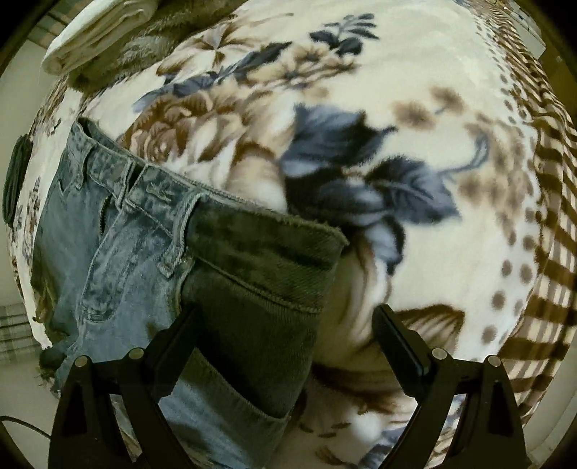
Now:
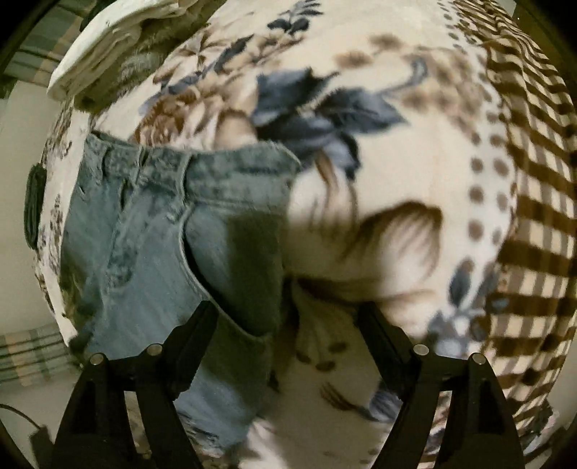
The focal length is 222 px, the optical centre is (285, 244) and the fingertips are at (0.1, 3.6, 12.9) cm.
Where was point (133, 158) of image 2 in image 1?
[120, 171]
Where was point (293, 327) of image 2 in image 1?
[300, 406]
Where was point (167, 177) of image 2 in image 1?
[160, 211]
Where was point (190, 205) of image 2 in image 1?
[189, 261]
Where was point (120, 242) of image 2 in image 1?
[99, 276]
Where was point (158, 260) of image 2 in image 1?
[147, 315]
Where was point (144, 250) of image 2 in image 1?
[129, 296]
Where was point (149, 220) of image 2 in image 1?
[135, 259]
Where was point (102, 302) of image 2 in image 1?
[78, 330]
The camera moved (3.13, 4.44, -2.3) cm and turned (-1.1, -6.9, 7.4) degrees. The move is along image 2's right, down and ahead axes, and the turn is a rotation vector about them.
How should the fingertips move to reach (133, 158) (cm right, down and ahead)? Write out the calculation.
Same point in image 1: (120, 171)
Lens distortion: too large to triangulate
Depth: about 18.7 cm
Right of the camera: about -16.6 cm
Down from the camera: about -9.5 cm
From the fingertips = (right, down, depth) - fingertips = (-16.6, -9.5, 18.7) - (0.1, 3.6, 12.9) = (-16.7, -13.1, 5.8) cm
Is that point where the fingertips would close? no
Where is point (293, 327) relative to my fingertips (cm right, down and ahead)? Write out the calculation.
Same point in image 1: (300, 406)
Lens distortion: too large to triangulate
Depth: about 13.9 cm
Right of the camera: about 0.5 cm
Down from the camera: about 5.4 cm
From the fingertips = (right, down, depth) - fingertips = (0.5, 5.4, 13.9) - (0.1, 3.6, 12.9) = (0.4, 1.8, 1.0) cm
Is that point where the fingertips would close? no
